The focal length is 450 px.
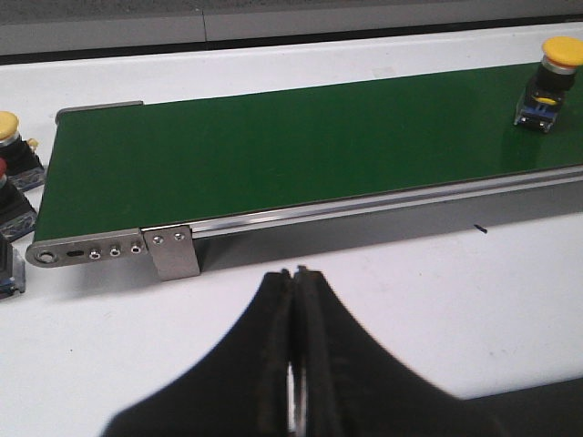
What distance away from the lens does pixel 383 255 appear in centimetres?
40.2

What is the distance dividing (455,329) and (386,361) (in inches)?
12.35

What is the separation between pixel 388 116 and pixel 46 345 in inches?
13.55

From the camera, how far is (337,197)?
353 mm

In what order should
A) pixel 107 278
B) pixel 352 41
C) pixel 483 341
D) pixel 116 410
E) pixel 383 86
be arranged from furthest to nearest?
pixel 352 41, pixel 383 86, pixel 107 278, pixel 483 341, pixel 116 410

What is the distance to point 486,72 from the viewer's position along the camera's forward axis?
472mm

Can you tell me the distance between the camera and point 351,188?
360 millimetres

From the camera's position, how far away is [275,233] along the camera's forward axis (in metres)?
0.42

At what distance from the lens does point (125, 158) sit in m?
0.38

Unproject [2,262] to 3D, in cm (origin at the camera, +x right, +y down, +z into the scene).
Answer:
(-22.3, 5.0, 34.7)

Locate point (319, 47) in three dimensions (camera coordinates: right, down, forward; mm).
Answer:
(38, -211, 627)

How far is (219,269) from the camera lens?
390 millimetres

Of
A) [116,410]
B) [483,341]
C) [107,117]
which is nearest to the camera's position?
[116,410]

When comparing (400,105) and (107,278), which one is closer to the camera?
(107,278)

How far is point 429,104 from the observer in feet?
1.42

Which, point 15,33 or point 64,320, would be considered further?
point 15,33

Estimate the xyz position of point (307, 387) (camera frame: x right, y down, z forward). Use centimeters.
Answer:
(0.3, 3.3, 7.8)

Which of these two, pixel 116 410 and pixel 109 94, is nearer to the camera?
pixel 116 410

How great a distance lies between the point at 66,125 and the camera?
1.328ft

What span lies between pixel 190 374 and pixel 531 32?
2.465 ft

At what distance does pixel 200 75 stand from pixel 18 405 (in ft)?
1.34

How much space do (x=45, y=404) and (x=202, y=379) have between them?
314mm

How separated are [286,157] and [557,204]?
0.28 metres
